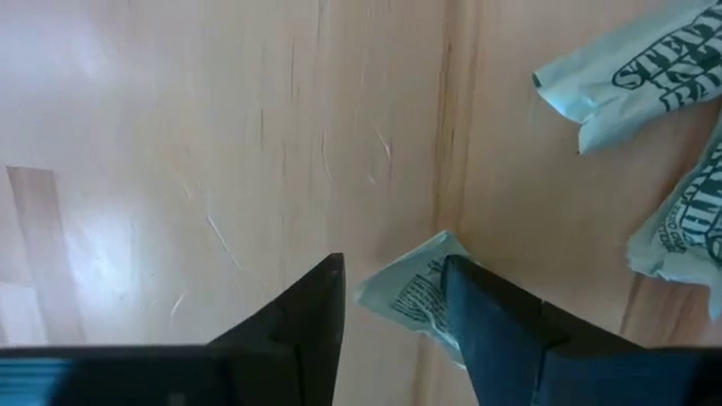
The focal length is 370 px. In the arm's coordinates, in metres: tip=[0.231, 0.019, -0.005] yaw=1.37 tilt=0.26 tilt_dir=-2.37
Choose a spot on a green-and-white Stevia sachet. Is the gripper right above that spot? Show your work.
Green-and-white Stevia sachet: pixel (645, 71)
Going straight down, the gripper lands at: (398, 269)
Gap right in the image ≈ 0.054 m
Gap up in the image ≈ 0.053 m
Image right, in the arm's axes = (cos(yaw), sin(yaw)) = (cos(1.37), sin(1.37)) = (0.199, 0.980)
Image up, in the arm's axes = (-sin(yaw), cos(yaw)) = (-0.980, 0.199)
Move = gap right * image right + gap up * image up = 0.054 * (0.199, 0.980) + 0.053 * (-0.980, 0.199) = (-0.041, 0.063) m
Goal = tip + move = (0.231, 0.019) + (-0.041, 0.063) = (0.190, 0.082) m
Distance to move = sqrt((-0.041)^2 + 0.063^2) = 0.075 m
Lined up (within 0.02 m)? 0.075 >= 0.02, so no
